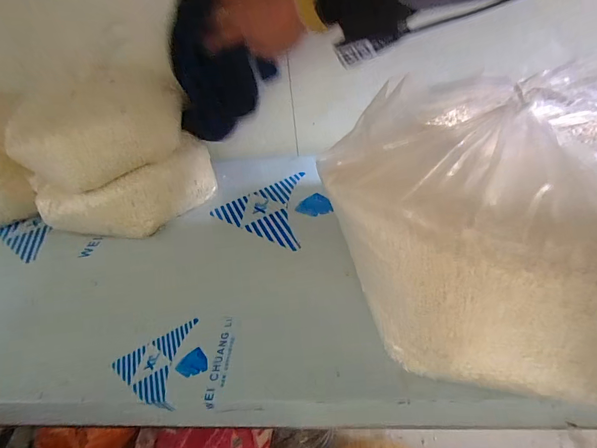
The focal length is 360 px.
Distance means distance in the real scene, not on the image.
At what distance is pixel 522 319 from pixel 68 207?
42.7 centimetres

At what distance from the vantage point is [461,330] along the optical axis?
0.20m

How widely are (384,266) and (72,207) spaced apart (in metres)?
0.34

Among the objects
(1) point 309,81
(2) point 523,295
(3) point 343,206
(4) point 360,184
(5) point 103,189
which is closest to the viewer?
(2) point 523,295

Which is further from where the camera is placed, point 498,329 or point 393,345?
point 393,345

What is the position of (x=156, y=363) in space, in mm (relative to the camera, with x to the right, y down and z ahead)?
(-107, 105, 271)

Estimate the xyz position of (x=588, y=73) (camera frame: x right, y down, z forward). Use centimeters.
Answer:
(17.9, -9.2, 22.2)

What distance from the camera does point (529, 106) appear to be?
0.24 metres

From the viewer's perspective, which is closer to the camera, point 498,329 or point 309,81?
point 498,329

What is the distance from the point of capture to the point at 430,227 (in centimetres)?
20.1

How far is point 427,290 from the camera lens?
0.687ft

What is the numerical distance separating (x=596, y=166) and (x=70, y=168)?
0.43 m

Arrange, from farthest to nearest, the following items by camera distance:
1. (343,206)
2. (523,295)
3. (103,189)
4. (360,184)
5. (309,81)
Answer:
1. (309,81)
2. (103,189)
3. (343,206)
4. (360,184)
5. (523,295)

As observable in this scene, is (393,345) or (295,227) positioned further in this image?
(295,227)

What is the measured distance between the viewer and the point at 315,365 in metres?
0.26

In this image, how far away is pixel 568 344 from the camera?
0.617ft

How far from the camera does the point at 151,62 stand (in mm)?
456

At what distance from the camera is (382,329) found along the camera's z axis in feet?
0.85

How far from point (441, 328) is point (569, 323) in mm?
61

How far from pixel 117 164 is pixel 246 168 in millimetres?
190

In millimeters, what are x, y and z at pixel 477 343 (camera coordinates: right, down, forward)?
(100, 66, 201)

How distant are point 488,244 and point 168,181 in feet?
1.11

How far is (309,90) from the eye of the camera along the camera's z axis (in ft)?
1.67
